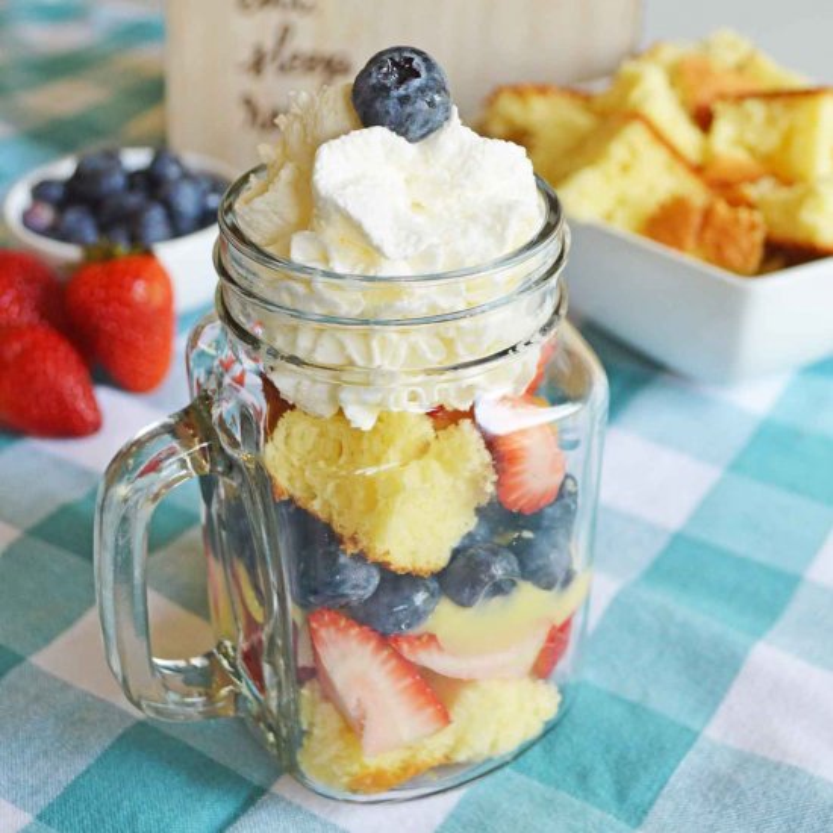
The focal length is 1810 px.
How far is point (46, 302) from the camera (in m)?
0.554
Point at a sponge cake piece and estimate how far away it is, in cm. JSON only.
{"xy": [453, 744], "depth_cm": 39.1}
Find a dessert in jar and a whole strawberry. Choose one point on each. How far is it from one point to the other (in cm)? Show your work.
Dessert in jar: at (383, 447), depth ≈ 36.4 cm
Whole strawberry: at (124, 318), depth ≈ 53.3 cm
Gap in the image plane ≈ 8.7 cm
Depth gap = 53.3 − 36.4 = 16.9 cm
Total distance = √(gap in the image plane² + depth gap²) = √(8.7² + 16.9²) = 19.0 cm
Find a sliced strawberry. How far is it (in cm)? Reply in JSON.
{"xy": [471, 662], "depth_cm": 38.2}
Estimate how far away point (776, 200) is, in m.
0.528
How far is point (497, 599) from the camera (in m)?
0.379
